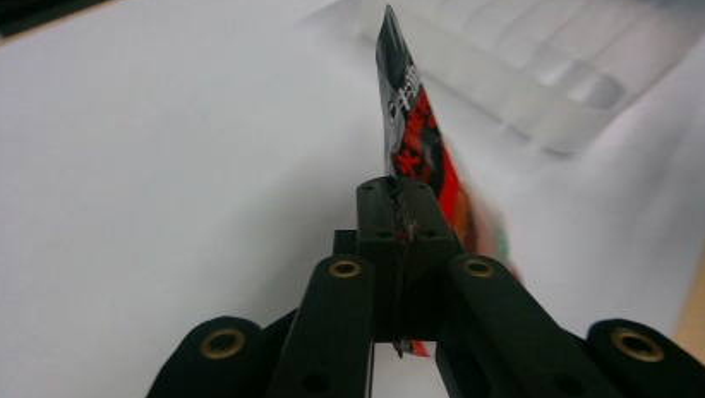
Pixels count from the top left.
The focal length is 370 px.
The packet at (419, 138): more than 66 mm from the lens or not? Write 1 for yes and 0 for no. 1
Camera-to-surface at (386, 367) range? 186 mm or so.
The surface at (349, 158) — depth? Somewhere near 259 mm.
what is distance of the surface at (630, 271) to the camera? Roughly 221 mm.
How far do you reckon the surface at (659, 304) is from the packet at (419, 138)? Just about 194 mm.
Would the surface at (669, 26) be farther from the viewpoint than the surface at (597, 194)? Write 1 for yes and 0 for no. 1
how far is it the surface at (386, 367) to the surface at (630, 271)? Straight line: 159 mm.
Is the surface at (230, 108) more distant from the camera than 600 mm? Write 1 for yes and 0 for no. 0
